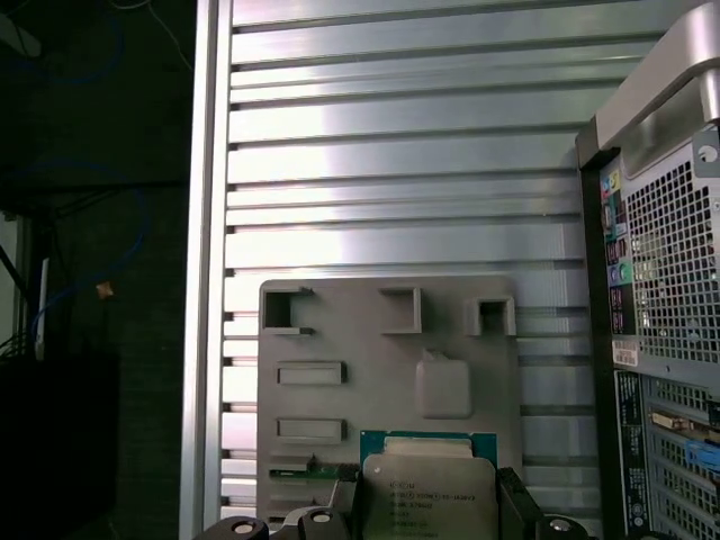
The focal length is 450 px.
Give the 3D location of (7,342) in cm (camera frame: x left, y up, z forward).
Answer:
(91.2, -17.3, 113.6)

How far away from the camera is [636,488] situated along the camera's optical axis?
0.328m

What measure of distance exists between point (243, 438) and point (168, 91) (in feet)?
4.207

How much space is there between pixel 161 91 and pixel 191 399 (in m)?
1.252

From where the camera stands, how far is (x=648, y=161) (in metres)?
0.292

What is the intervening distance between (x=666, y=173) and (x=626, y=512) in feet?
0.810

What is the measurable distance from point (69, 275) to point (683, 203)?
4.958 ft

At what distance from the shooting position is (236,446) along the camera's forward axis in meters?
0.386

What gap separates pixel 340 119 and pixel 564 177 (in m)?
0.204

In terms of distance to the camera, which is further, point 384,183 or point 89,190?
point 89,190

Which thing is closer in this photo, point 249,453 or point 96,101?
point 249,453

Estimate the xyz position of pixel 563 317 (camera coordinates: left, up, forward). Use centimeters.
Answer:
(-16.7, -3.5, 36.6)

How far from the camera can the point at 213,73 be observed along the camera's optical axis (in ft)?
1.417

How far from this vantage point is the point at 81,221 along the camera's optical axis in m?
1.340

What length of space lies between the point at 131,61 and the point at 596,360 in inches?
60.99

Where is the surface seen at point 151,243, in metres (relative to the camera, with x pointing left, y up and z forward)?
(0.619, 0.095, 1.310)

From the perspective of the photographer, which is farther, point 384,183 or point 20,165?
point 20,165

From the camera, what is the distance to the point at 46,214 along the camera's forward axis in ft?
4.097

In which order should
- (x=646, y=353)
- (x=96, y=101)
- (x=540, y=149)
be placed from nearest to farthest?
(x=646, y=353), (x=540, y=149), (x=96, y=101)

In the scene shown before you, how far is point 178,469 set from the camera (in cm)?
121.8

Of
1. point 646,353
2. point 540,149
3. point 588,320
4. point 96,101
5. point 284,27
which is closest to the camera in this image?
point 646,353

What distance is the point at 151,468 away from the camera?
122.7 centimetres

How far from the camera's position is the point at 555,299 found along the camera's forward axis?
368 mm
